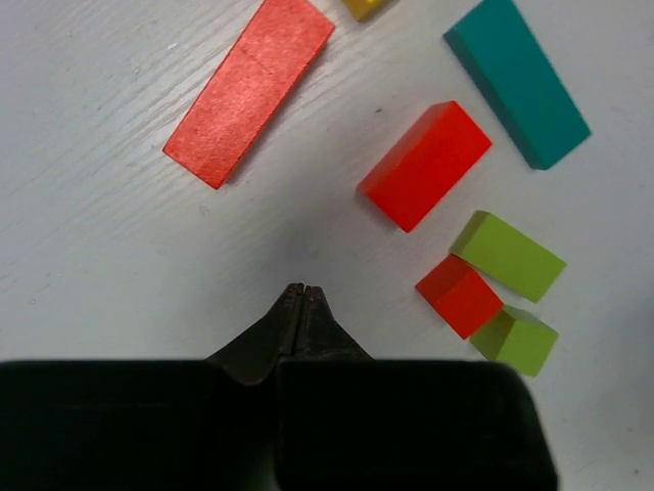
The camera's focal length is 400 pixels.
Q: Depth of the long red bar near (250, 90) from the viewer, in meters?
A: ~0.15 m
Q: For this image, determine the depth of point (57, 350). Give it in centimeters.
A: ~19 cm
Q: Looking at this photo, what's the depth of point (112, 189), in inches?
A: ~7 in
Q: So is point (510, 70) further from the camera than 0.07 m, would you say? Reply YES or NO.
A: YES
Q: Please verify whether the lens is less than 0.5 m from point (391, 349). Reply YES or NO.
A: YES
